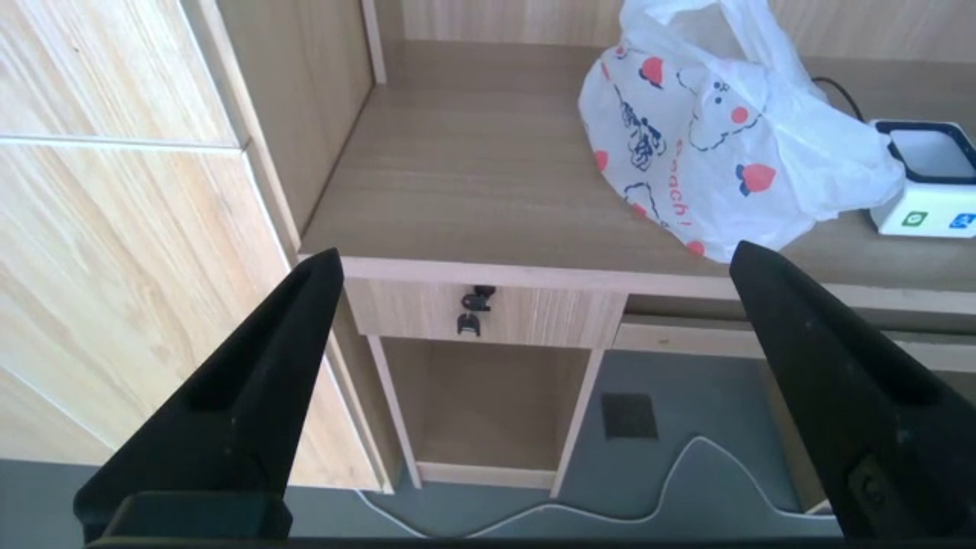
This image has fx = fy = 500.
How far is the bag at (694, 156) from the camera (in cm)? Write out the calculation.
Physical size ≈ 16.8 cm
Endpoints: (638, 208), (800, 62)
Size in pixels = √((800 − 638)² + (208 − 62)²) = 218 px
Depth = focal length × physical size / size in pixels = 500 × 16.8 / 218 = 38.5 cm
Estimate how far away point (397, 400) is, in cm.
71.5
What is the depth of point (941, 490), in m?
0.070
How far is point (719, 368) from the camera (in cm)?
113.2
